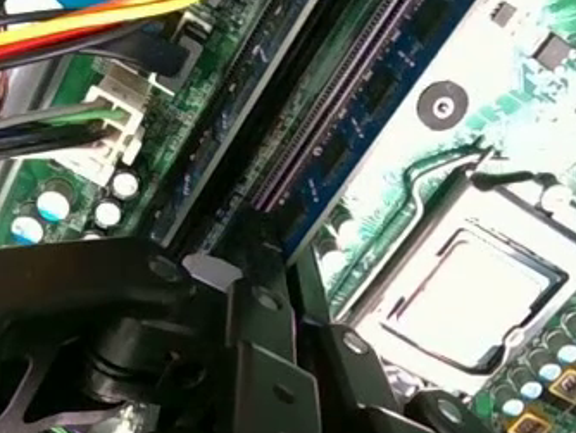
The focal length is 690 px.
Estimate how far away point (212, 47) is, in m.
0.150
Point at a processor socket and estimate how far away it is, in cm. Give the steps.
Pixel: (487, 264)
Edges: (410, 372), (533, 207)
Apparent span = √((533 - 410)² + (372 - 207)²) = 206 px
Physical span ≈ 5.5 cm
Distance from the camera = focal length × physical span / apparent span = 690 × 5.5 / 206 = 18.4 cm
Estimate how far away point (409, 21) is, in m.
0.147
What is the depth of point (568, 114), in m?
0.162
